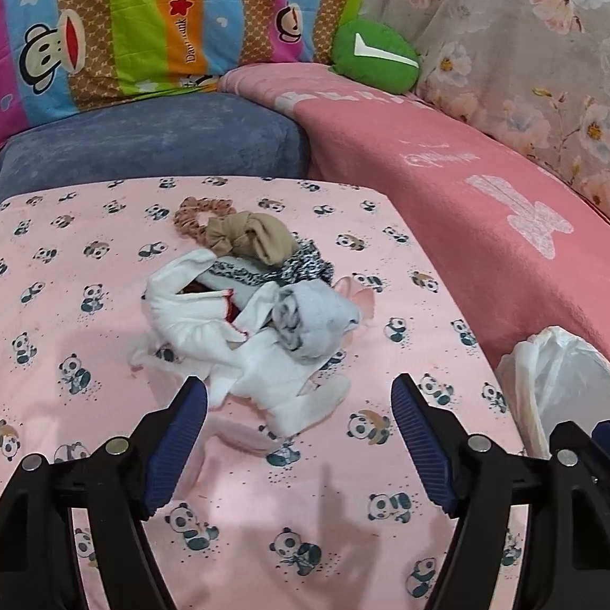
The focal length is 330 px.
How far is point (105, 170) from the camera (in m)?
0.467
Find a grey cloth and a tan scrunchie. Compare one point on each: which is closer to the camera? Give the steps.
Grey cloth: at (311, 317), depth: about 23.4 cm
Tan scrunchie: at (255, 235), depth: about 28.9 cm
Compare the depths: 23.4 < 28.9
Closer: grey cloth
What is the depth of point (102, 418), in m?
0.197
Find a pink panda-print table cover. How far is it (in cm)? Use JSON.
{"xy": [382, 544], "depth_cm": 16.9}
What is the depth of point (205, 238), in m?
0.322
